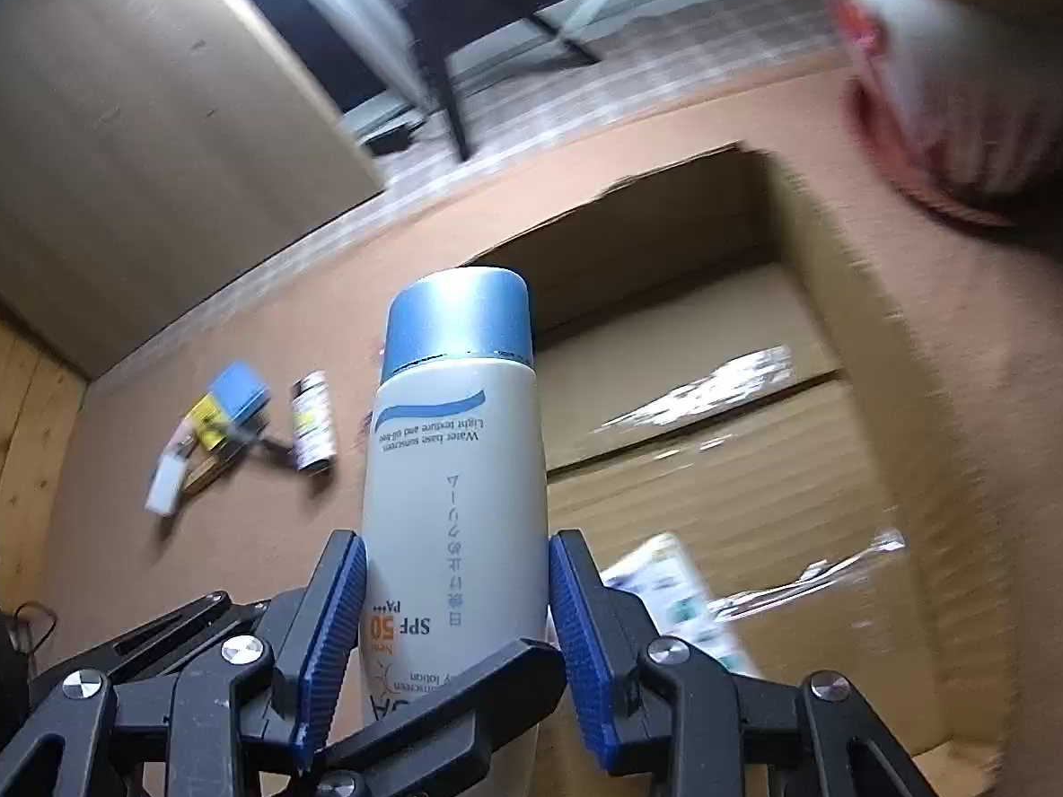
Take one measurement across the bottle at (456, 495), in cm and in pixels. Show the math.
Physical size ≈ 4.0 cm
Edges: (364, 493), (545, 497)
Size in the image = √((545 - 364)² + (497 - 493)²) = 181 px
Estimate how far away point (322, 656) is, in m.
0.080
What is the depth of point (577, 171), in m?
0.338
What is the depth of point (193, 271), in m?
0.539
